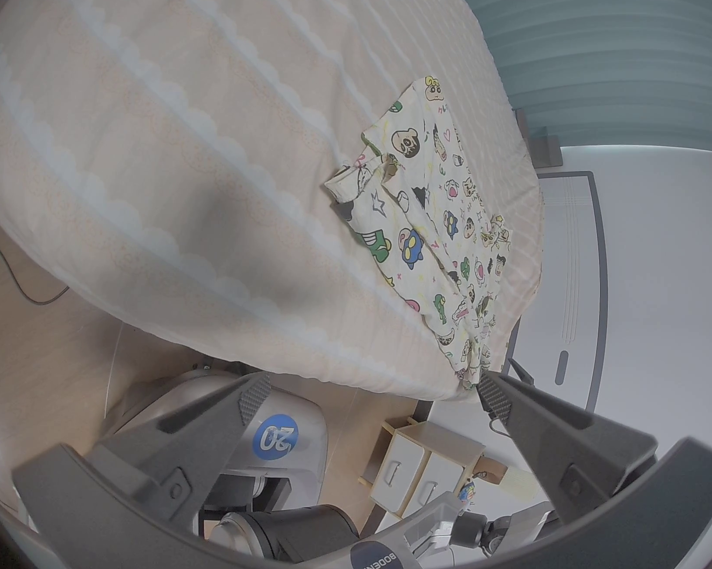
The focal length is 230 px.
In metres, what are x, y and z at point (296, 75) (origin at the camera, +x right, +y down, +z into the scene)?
(-0.057, -0.183, 0.148)

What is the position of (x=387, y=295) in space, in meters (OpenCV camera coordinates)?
(0.035, 0.013, 0.257)

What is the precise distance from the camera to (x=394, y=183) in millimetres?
207

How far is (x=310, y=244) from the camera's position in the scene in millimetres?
186

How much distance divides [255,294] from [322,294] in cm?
6.0

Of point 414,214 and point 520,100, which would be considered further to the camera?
point 520,100

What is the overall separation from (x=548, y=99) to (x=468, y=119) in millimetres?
1399

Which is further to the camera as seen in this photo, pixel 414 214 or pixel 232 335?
pixel 414 214

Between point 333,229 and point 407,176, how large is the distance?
0.13 meters

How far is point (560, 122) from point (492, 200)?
1.48m

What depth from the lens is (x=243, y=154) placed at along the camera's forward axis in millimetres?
137

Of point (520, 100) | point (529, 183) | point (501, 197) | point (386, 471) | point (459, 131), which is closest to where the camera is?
point (459, 131)

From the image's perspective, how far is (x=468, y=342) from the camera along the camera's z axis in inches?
17.12

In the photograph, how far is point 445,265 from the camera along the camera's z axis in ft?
1.00

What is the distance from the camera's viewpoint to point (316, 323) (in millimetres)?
203

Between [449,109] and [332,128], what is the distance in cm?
31.7

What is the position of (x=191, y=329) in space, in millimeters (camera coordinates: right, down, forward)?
(-123, 35, 148)

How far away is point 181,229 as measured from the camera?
4.79 inches

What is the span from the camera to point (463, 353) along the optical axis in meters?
0.42

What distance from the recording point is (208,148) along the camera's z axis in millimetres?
121

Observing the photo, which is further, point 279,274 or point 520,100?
point 520,100

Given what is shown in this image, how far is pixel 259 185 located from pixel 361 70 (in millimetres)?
191

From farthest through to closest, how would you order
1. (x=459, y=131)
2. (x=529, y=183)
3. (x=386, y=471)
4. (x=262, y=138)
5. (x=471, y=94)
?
1. (x=386, y=471)
2. (x=529, y=183)
3. (x=471, y=94)
4. (x=459, y=131)
5. (x=262, y=138)
